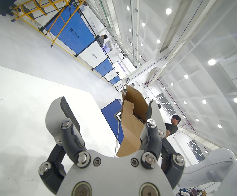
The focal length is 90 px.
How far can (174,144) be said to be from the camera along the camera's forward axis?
239.89 inches

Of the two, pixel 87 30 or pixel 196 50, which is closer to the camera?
pixel 87 30

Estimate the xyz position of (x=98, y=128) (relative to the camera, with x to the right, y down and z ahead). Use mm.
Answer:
(-110, 185, 583)

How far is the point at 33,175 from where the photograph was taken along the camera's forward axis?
187 millimetres

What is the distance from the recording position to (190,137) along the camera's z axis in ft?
18.906

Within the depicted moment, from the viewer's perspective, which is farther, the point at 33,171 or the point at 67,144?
the point at 33,171

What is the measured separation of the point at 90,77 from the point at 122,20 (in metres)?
4.823

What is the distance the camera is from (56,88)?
0.447m

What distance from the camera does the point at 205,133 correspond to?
5.059 meters

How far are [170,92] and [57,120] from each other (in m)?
7.577

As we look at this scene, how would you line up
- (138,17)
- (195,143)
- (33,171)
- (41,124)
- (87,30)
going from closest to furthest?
1. (33,171)
2. (41,124)
3. (87,30)
4. (138,17)
5. (195,143)

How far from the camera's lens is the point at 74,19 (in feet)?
7.518

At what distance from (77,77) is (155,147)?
2716mm

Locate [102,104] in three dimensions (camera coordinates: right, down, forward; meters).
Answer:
(-0.446, 0.128, 2.983)

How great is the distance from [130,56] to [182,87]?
3.912 m

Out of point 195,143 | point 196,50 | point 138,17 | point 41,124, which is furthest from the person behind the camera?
point 195,143

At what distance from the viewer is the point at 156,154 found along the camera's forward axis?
0.209ft

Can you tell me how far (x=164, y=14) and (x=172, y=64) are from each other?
239.8cm

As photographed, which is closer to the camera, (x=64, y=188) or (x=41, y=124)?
(x=64, y=188)

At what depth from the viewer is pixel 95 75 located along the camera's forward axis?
4563 millimetres

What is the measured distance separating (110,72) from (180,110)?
5.777m

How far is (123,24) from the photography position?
18.407 feet

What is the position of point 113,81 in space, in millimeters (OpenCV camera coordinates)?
(-149, -1386, 6621)
